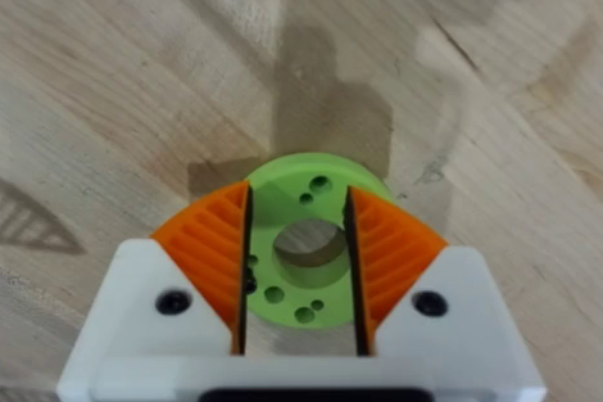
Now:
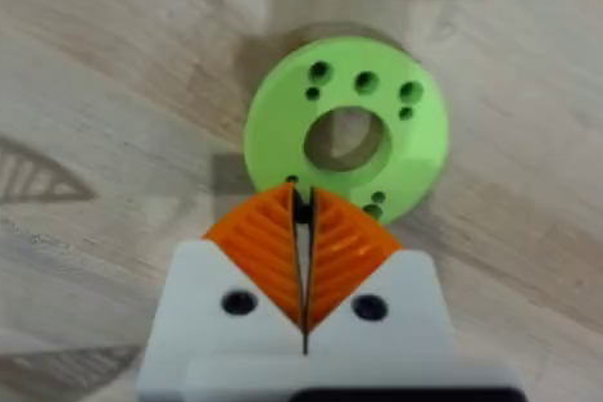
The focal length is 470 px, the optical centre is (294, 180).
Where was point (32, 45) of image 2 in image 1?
[60, 113]
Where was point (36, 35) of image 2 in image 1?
[66, 105]
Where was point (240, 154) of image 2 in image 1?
hidden
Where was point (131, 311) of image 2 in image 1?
hidden
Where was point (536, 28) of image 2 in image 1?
[510, 190]
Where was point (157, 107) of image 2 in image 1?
[161, 187]
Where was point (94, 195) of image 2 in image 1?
[82, 251]
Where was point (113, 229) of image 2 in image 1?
[92, 284]
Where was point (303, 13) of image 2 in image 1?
[312, 137]
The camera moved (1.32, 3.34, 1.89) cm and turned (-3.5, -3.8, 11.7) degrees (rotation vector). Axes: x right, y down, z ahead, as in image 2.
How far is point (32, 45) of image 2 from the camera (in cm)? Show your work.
In image 1: (60, 113)
Lens distortion: small
Corrected for the turn = (60, 113) rotated by (3.5, 3.8, -11.7) degrees = (85, 131)
Disparity in y = 131 − 45 = 86 px
Pixels from centre = 131 − 180 = -49 px
Depth = (focal length × move down − pixels from centre × move ahead) / disparity = (470 × 3.34 − (-49) × 1.89) / 86 = (1569.8 − (-92.61)) / 86 = 1662.41 / 86 = 19.3 cm
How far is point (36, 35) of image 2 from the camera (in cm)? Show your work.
In image 1: (66, 105)
Lens distortion: small
Corrected for the turn = (66, 105) rotated by (3.5, 3.8, -11.7) degrees = (88, 122)
Disparity in y = 122 − 35 = 87 px
Pixels from centre = 122 − 180 = -58 px
Depth = (focal length × move down − pixels from centre × move ahead) / disparity = (470 × 3.34 − (-58) × 1.89) / 87 = (1569.8 − (-109.62)) / 87 = 1679.42 / 87 = 19.3 cm
